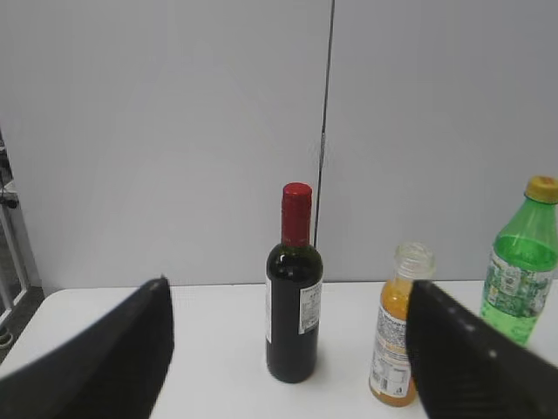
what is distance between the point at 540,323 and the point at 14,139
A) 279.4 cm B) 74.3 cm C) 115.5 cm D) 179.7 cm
B
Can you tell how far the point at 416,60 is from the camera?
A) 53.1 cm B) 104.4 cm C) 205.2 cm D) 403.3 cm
A
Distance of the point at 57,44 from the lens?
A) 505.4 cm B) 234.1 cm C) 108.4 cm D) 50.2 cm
D
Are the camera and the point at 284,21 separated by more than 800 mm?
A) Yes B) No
B
